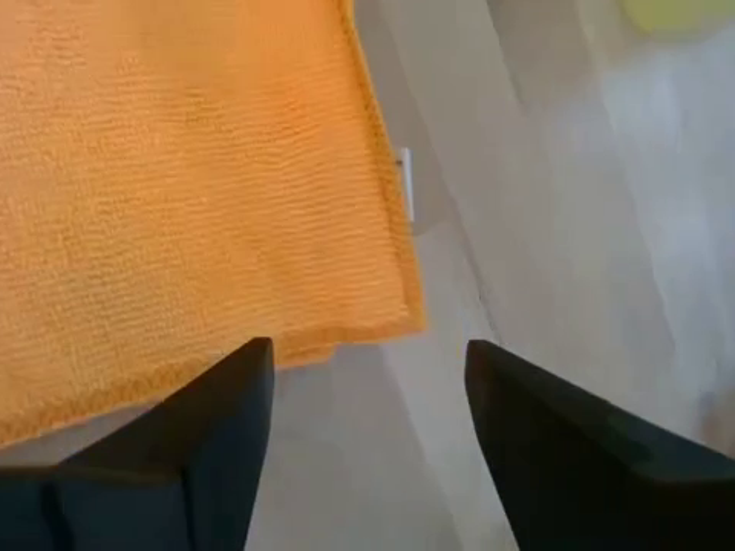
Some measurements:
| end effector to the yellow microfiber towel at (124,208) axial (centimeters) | 3.2 |
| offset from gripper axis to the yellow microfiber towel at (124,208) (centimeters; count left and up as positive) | [+6.5, +2.6] |
